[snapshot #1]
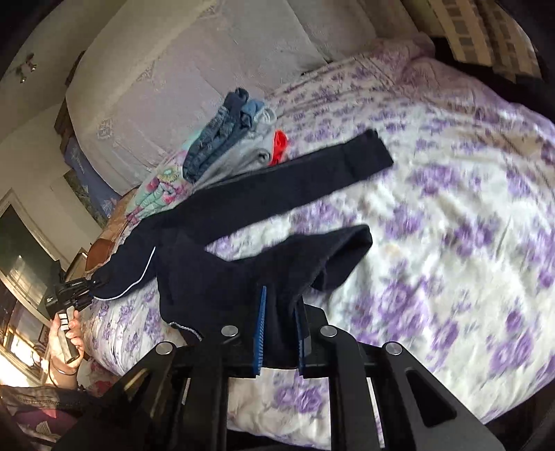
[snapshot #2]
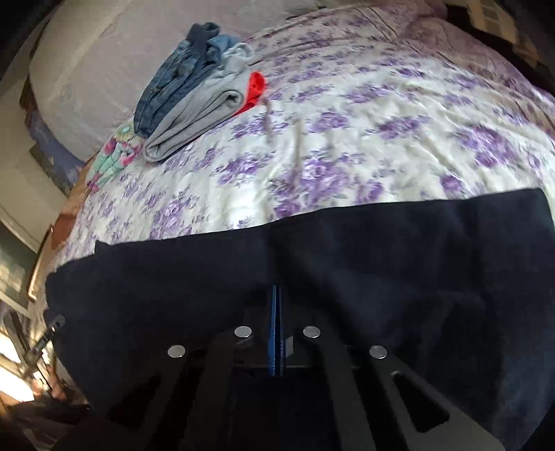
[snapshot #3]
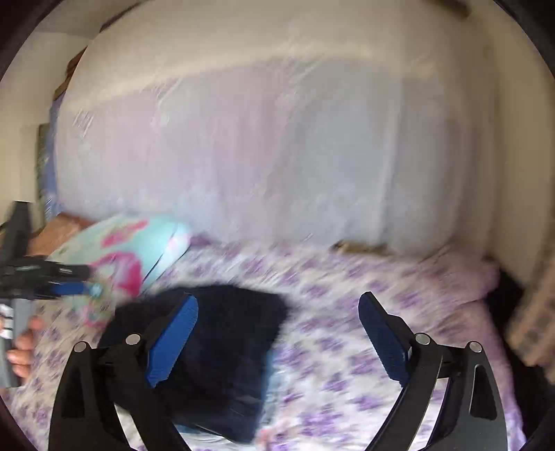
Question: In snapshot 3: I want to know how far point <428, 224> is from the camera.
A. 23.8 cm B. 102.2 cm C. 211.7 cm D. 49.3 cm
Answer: D. 49.3 cm

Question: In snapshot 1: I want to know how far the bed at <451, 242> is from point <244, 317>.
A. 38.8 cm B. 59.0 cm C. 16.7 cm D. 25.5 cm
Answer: C. 16.7 cm

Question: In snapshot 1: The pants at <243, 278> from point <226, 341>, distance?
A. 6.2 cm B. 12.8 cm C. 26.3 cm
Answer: B. 12.8 cm

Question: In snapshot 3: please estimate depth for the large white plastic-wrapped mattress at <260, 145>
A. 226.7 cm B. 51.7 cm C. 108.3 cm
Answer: B. 51.7 cm

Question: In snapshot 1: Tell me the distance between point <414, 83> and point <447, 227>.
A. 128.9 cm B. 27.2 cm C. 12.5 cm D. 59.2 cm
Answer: D. 59.2 cm

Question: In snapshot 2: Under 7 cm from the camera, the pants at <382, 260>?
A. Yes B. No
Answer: B. No

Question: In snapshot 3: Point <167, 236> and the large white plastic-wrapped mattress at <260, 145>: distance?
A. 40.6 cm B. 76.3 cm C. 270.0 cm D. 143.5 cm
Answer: A. 40.6 cm

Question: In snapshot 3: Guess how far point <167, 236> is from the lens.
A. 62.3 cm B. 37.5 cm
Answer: A. 62.3 cm

